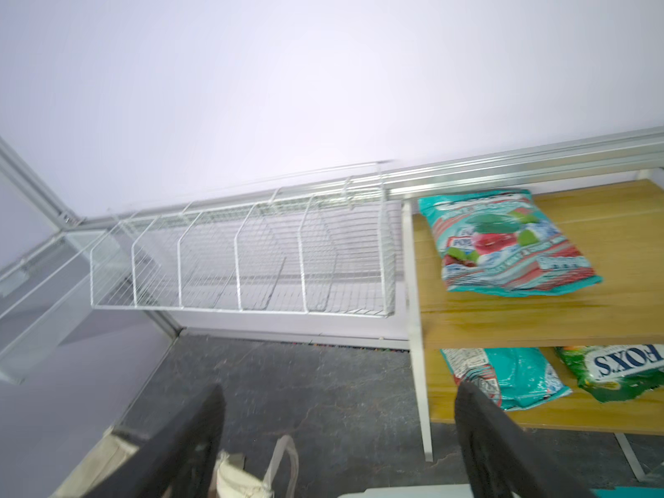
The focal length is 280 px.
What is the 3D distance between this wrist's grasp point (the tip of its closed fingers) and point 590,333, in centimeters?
25.1

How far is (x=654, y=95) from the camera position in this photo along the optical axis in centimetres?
27.7

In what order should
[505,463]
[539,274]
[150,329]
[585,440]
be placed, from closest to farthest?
[505,463]
[539,274]
[585,440]
[150,329]

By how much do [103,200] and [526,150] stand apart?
30.58 inches

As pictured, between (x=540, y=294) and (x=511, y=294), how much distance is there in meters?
0.022

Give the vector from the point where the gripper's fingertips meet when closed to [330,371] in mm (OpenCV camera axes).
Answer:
(-3, 210, 545)

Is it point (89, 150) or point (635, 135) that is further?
point (89, 150)

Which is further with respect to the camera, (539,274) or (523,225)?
(523,225)

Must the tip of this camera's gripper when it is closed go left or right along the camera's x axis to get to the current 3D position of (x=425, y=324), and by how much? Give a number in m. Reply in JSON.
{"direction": "right", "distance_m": 0.092}

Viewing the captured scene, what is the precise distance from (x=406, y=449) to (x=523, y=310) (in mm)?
367

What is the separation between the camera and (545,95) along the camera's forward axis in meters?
0.300

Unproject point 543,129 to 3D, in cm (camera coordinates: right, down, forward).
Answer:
(25.2, -13.4, 32.1)

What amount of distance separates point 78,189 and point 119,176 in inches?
5.50

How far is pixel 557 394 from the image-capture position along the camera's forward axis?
321 mm

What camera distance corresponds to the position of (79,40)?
388 mm

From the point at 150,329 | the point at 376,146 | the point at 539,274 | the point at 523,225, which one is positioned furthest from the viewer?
the point at 150,329

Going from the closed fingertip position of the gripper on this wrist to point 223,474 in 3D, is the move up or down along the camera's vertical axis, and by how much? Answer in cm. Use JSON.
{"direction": "down", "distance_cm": 22.4}

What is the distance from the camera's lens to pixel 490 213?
11.97 inches

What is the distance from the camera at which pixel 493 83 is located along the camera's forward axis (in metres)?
0.306

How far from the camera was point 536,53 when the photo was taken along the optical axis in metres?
0.280

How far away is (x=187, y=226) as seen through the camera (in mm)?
547

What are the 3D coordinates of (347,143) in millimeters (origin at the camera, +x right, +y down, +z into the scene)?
(23, -141, 393)

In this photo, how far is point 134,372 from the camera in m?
0.817

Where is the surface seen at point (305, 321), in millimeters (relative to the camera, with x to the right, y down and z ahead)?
(-65, 171, 714)

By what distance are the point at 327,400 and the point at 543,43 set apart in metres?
0.631

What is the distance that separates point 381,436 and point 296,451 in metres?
0.165
